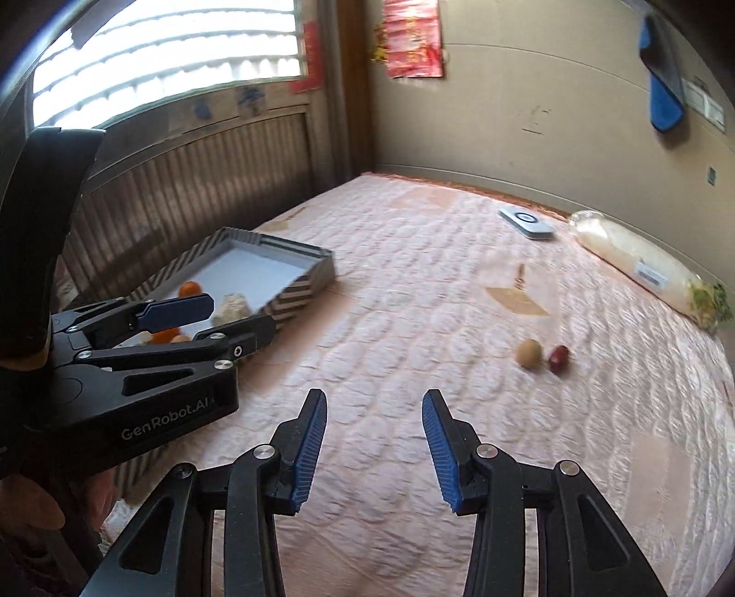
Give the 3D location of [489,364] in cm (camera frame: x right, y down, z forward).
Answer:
(10.0, 3.2, 22.0)

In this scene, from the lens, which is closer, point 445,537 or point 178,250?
point 445,537

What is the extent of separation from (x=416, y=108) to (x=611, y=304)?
2.308 feet

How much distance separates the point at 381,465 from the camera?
0.552 feet

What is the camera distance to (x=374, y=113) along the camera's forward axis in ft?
2.227

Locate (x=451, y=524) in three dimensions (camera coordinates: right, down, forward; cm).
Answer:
(4.9, 11.9, 13.5)

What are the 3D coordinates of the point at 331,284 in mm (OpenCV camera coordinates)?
(-42, -47, 308)

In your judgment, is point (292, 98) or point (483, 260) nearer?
point (483, 260)

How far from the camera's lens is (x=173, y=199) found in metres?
0.385

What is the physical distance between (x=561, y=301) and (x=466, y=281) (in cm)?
11.8

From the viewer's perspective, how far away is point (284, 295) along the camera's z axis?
24.8cm

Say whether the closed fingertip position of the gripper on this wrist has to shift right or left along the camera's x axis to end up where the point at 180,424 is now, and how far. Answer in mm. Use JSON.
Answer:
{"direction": "left", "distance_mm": 62}

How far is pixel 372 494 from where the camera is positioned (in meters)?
0.154

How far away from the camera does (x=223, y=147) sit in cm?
42.4

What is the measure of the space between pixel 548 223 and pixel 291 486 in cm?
54.1

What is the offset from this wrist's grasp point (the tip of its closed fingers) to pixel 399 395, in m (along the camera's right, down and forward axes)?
(0.021, 0.015, 0.077)

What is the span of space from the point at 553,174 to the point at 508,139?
0.481 ft

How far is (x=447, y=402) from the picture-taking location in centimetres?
19.7

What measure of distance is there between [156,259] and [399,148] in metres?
0.708

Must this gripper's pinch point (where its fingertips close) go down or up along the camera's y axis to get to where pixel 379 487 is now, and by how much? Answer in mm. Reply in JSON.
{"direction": "down", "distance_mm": 64}

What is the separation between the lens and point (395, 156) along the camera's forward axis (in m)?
0.749

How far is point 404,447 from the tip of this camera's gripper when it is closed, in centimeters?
6.8

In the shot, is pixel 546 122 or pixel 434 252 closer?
pixel 434 252

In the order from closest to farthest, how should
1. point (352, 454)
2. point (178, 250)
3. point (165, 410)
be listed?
point (165, 410) → point (352, 454) → point (178, 250)

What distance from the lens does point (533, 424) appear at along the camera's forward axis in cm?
17.7

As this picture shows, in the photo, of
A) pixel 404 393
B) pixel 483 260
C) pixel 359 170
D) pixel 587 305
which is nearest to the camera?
pixel 404 393

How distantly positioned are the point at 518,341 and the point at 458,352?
6.2 cm
